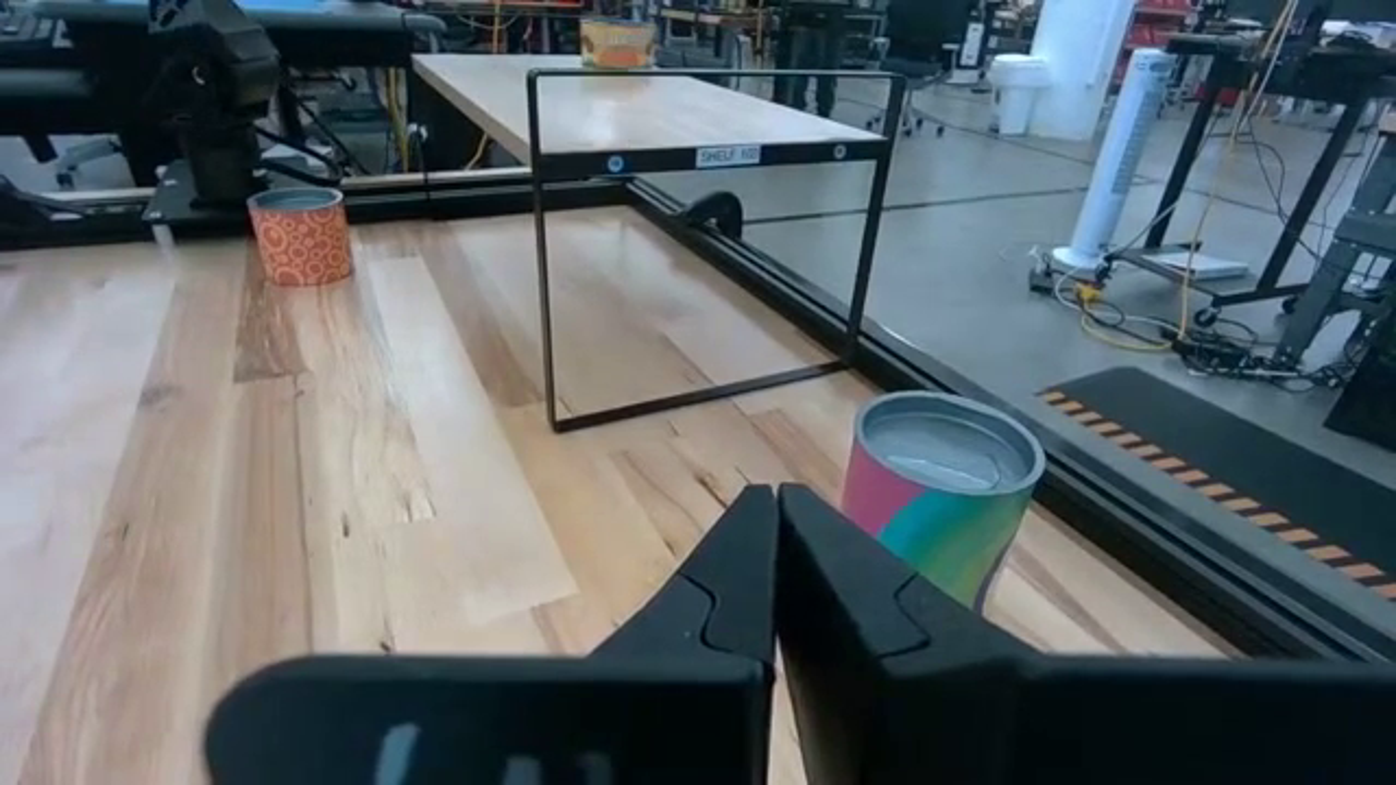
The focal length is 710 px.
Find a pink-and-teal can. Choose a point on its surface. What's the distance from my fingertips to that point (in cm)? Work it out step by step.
Where the fingertips would meet: at (780, 517), depth ≈ 10.9 cm
Pink-and-teal can: at (947, 461), depth ≈ 25.1 cm
Ahead = object depth - fingertip depth = 25.1 - 10.9 = 14.2 cm
Right of the fingertips ≈ 7.3 cm
Down from the fingertips ≈ 0.4 cm
Distance = sqrt(ahead^2 + right^2 + down^2) = sqrt(14.2^2 + 7.3^2 + 0.4^2) = 16.0 cm
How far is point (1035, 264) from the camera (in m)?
3.082
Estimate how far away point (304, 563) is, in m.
0.291
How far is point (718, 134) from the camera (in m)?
0.374
